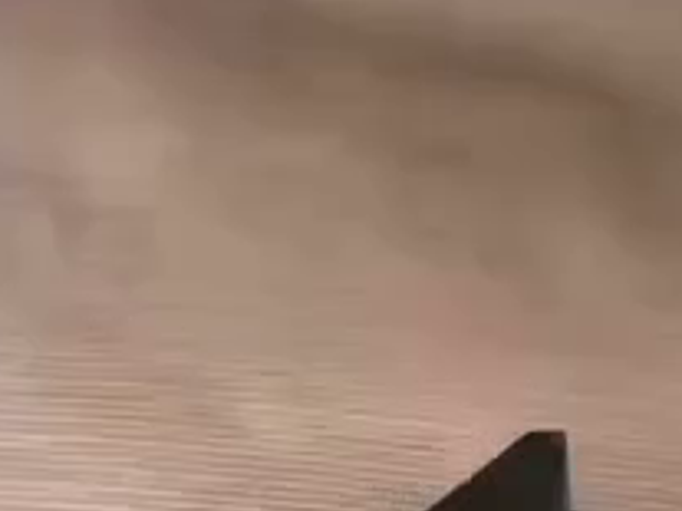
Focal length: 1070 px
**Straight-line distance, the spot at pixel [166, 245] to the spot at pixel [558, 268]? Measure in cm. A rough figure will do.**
5

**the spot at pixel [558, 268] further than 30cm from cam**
Nope.

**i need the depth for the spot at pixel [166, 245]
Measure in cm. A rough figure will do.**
14

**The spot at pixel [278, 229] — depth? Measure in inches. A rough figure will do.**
5

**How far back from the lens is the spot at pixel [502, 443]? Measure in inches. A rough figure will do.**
5

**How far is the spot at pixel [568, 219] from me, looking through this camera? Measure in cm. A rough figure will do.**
12

